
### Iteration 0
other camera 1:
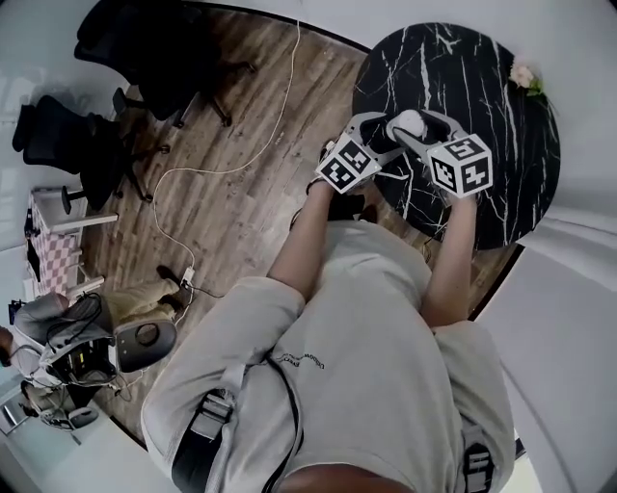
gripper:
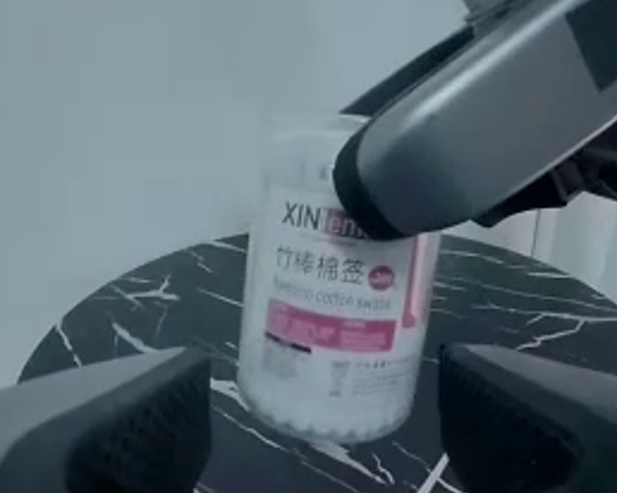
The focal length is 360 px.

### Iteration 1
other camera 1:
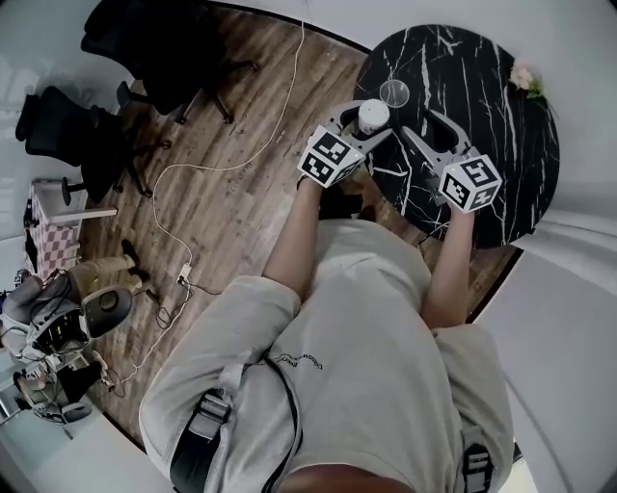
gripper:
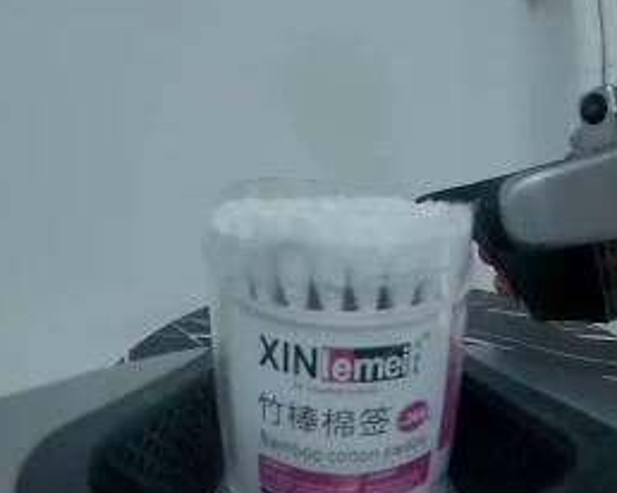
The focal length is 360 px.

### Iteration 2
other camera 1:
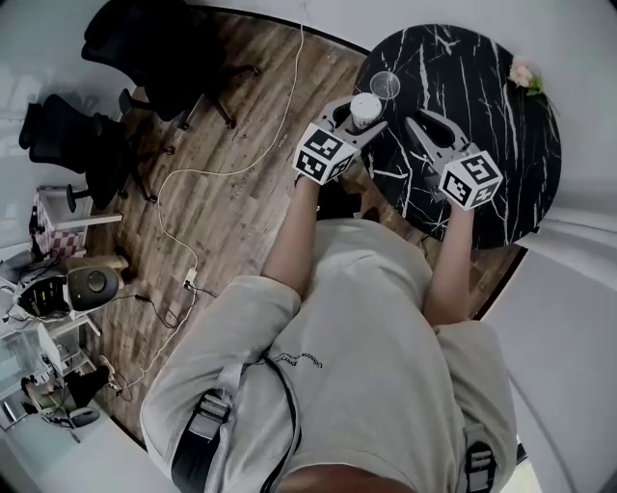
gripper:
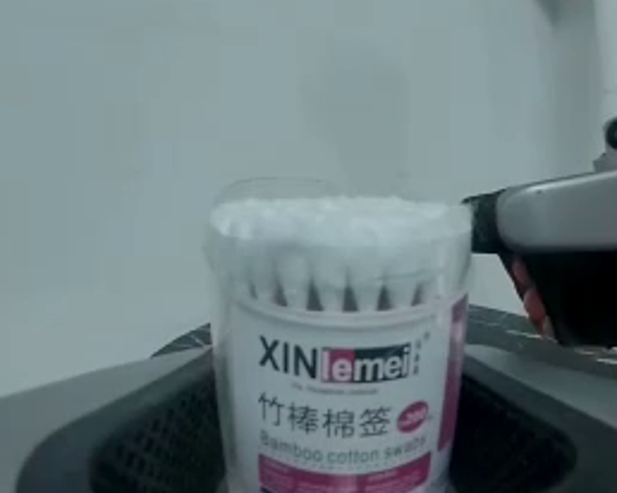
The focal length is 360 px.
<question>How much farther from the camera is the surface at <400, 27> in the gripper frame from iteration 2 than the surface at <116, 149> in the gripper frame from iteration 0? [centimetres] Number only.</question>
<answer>16.4</answer>
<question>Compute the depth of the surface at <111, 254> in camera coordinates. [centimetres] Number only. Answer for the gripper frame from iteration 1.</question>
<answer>73.2</answer>
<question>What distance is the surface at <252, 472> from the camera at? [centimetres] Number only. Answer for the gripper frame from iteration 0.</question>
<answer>29.2</answer>
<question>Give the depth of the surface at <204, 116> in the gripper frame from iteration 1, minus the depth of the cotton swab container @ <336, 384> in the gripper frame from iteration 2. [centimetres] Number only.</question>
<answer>67.0</answer>
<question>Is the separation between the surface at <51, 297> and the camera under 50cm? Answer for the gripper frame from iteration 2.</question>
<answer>No</answer>
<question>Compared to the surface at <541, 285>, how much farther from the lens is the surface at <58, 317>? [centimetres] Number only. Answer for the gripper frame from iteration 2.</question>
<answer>55.6</answer>
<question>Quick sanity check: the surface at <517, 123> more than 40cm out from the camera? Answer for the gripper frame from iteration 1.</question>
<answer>Yes</answer>
